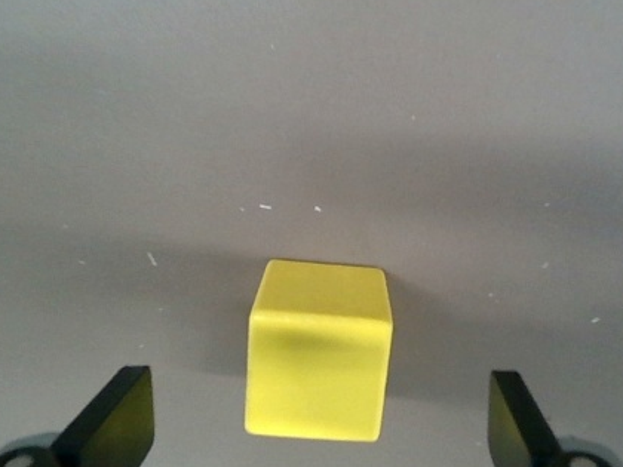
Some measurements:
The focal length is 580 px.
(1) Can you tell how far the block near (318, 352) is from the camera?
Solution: about 20.1 centimetres
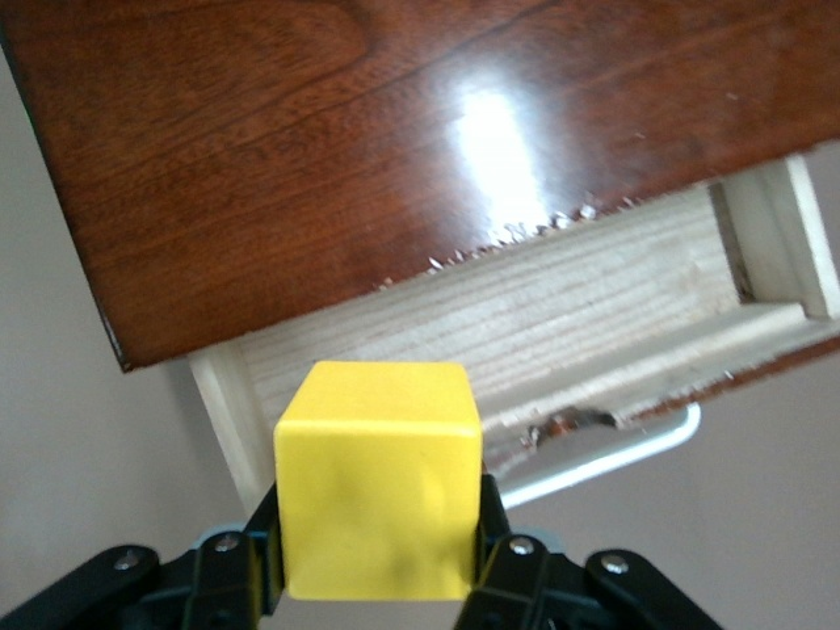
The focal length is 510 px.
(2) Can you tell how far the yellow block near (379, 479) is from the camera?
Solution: about 12.4 centimetres
